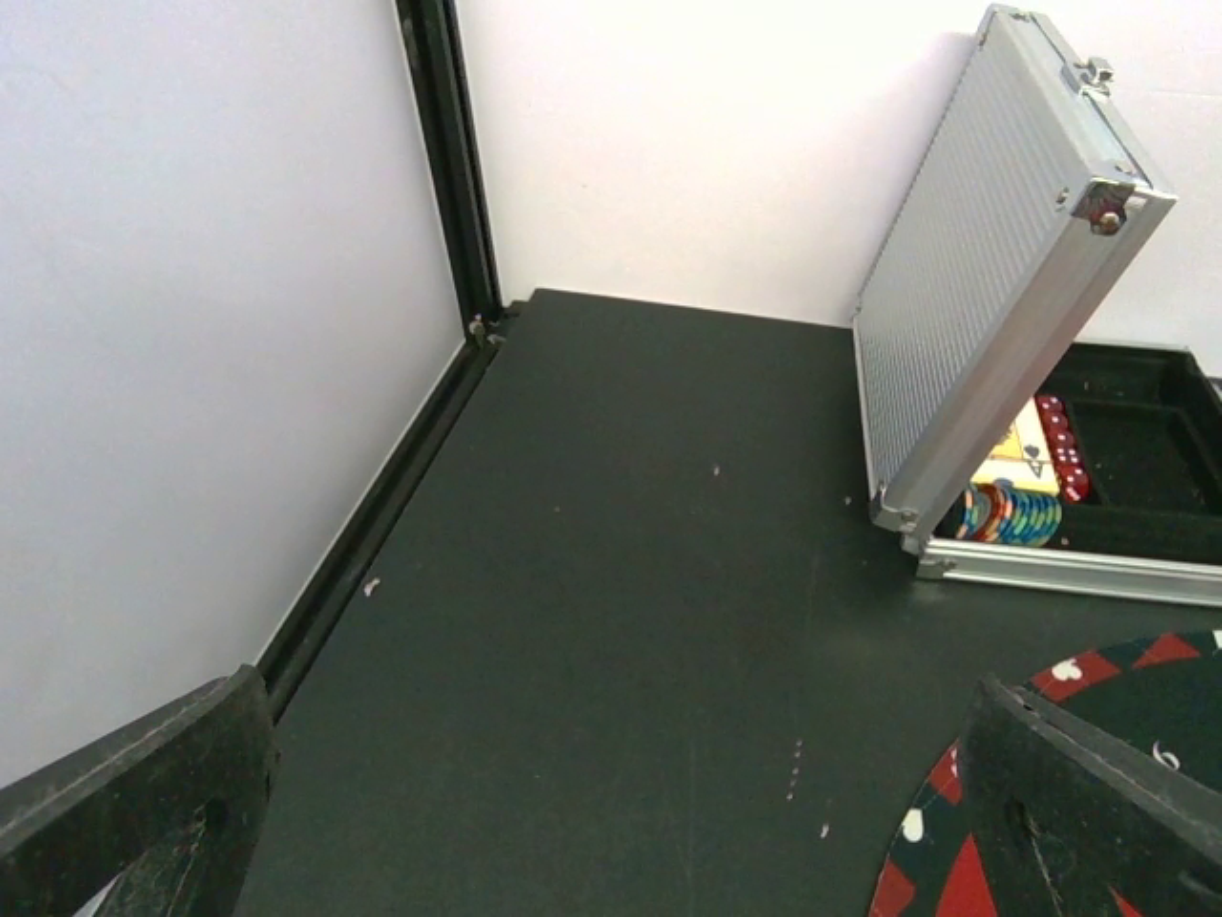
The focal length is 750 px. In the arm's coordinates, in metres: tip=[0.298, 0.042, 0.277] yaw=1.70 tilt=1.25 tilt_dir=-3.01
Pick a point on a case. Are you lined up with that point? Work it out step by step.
Case: at (1037, 195)
Where the gripper would land if it went straight down: below the image
Offset right in the image ≈ 0.168 m
Offset up in the image ≈ 0.249 m
Image right, in the arm's axes = (cos(yaw), sin(yaw)) = (cos(1.70), sin(1.70)) = (-0.129, 0.992)
Image up, in the arm's axes = (-sin(yaw), cos(yaw)) = (-0.992, -0.129)
Move = offset right × image right + offset up × image up = 0.168 × (-0.129, 0.992) + 0.249 × (-0.992, -0.129) = (-0.269, 0.135) m
New position = tip + move = (0.298, 0.042) + (-0.269, 0.135) = (0.029, 0.177) m
Distance to move = √((-0.269)² + 0.135²) = 0.301 m
Lined up (within 0.02 m)? 0.301 ≥ 0.02, so no
